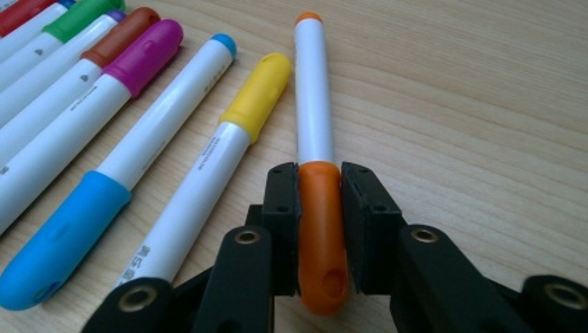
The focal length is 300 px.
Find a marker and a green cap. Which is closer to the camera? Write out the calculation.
Marker: pixel (156, 261), depth: about 9.9 cm
Green cap: pixel (68, 22), depth: about 15.7 cm
Depths: 9.9 < 15.7
Closer: marker
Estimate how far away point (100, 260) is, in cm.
11.0
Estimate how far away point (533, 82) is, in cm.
14.8
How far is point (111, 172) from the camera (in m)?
0.112
